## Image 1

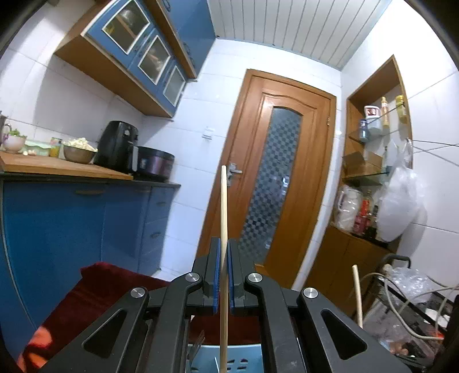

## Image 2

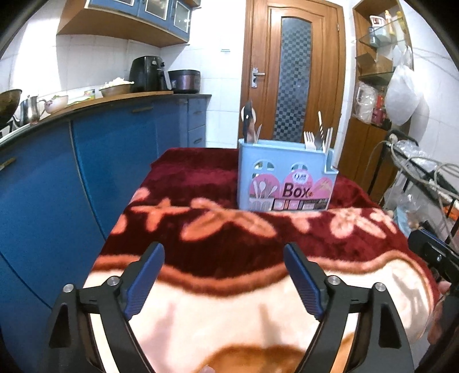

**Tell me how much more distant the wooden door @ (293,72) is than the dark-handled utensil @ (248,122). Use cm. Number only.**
86.3

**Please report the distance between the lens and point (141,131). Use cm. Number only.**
69.4

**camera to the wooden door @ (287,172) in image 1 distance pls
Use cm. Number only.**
131.6

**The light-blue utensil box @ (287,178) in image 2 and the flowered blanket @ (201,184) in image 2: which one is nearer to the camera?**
light-blue utensil box

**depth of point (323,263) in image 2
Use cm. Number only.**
20.2

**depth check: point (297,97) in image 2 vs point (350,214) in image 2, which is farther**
point (297,97) in image 2

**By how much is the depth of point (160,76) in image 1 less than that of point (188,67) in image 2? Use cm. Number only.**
29.9

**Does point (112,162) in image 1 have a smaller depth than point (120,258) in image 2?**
No.

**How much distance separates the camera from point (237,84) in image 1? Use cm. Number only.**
132.0

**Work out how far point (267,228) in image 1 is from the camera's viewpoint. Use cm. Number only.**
134.3

